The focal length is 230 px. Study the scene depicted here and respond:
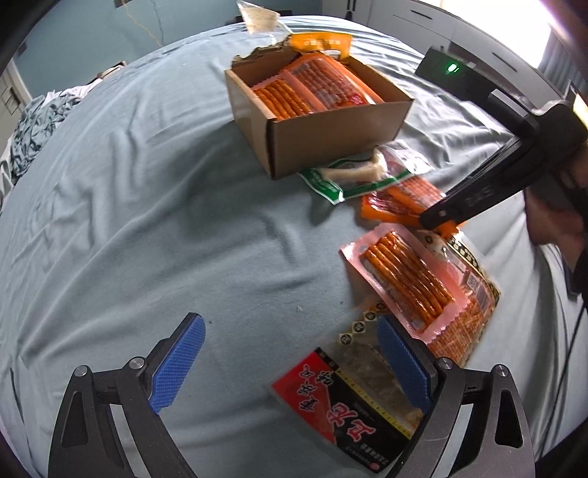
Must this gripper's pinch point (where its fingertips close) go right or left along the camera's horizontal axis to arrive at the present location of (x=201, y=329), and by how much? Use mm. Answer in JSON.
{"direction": "left", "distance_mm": 48}

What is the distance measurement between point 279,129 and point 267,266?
0.11 meters

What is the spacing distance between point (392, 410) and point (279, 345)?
0.357 feet

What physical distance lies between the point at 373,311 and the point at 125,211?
0.28 metres

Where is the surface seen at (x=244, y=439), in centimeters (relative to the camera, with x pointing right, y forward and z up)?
(-3.7, 13.2, -15.1)

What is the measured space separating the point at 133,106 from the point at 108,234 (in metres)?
0.32

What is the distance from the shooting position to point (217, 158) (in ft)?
0.77

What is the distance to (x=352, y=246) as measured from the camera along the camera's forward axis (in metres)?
0.20

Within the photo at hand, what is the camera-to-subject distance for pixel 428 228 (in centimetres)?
18.8

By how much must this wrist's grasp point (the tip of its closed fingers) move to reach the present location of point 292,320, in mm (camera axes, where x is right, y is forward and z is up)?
(1, 42, -20)

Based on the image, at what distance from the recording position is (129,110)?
30.3cm

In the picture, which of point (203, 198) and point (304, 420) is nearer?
point (304, 420)

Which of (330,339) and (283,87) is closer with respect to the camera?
(330,339)

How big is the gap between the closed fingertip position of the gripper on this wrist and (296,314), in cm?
4.7

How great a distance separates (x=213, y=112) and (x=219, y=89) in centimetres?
7.8

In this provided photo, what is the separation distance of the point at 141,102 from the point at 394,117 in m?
0.47

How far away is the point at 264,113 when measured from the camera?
0.15 m

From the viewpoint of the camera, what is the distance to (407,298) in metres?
0.17

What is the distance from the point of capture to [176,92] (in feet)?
1.02

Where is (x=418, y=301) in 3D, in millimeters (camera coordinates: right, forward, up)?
(105, 163, -42)

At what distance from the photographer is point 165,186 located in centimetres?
22.3

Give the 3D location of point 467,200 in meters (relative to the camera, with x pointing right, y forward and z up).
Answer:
(0.141, 0.137, 0.041)

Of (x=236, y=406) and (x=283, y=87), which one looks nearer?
(x=236, y=406)

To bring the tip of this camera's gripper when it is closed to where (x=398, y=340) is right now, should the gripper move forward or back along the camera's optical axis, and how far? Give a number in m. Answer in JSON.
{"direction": "back", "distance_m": 0.042}

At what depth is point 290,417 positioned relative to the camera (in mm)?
140
